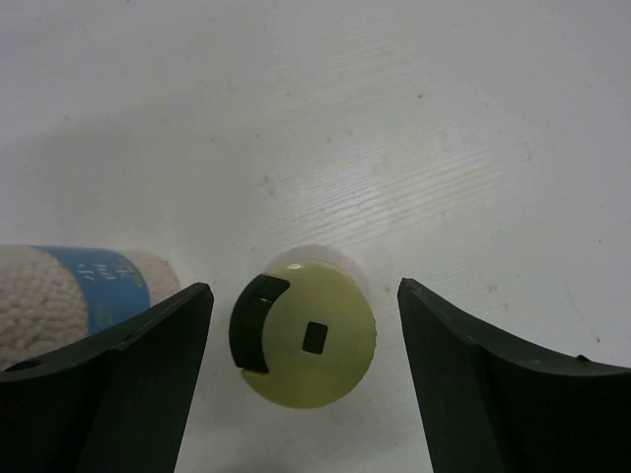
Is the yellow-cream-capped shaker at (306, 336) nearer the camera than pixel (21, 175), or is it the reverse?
The yellow-cream-capped shaker at (306, 336)
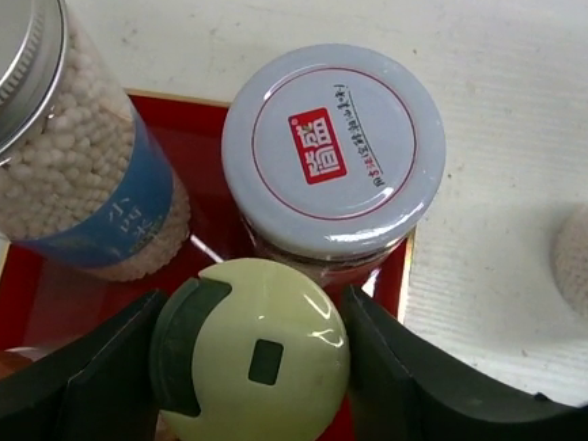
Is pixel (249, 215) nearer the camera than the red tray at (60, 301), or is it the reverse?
Pixel (249, 215)
